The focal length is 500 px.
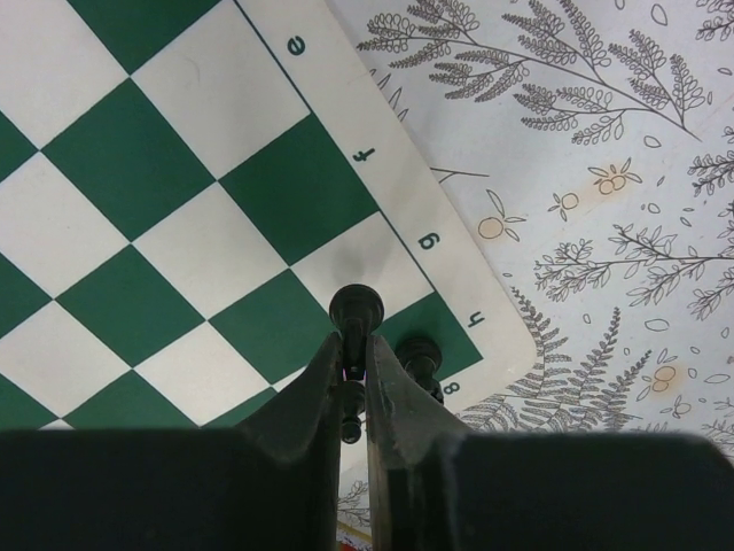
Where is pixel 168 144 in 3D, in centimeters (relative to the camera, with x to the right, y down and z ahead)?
(-6.0, -4.0, 14.8)

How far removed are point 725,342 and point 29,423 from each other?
0.281m

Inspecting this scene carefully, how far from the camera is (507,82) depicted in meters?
0.149

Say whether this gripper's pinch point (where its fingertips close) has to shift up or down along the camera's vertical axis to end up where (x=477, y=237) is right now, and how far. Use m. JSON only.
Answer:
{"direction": "up", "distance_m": 0.033}

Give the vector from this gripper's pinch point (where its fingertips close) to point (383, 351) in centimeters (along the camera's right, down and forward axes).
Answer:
(0.7, -0.1, -2.7)

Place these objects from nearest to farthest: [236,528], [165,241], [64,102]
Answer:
[236,528] < [64,102] < [165,241]

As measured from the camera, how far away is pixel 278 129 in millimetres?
149

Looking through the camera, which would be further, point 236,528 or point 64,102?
point 64,102

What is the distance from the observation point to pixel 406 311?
18.2 centimetres

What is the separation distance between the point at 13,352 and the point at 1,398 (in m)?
0.024

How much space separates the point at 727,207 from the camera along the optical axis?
17.4 centimetres

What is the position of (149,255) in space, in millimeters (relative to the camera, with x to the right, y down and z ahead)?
(-73, -7, 164)

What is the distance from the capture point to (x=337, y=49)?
0.461 feet

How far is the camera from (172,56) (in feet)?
0.452

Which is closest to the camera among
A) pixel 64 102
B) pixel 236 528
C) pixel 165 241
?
pixel 236 528

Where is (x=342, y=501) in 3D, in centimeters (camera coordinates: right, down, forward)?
(-1.2, 10.5, 22.9)

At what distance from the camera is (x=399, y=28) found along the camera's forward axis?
0.460 feet

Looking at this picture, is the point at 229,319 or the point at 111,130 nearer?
the point at 111,130

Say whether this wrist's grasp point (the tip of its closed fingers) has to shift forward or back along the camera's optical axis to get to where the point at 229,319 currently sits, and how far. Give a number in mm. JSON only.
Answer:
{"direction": "forward", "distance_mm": 28}

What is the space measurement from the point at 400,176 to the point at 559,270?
69mm

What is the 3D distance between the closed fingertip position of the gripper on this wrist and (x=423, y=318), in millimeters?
42

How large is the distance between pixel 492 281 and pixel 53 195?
0.148m

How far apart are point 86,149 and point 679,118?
184mm

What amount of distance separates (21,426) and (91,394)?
3.5cm

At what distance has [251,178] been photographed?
15.5 cm

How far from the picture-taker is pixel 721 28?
0.482ft

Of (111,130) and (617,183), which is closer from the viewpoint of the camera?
(111,130)
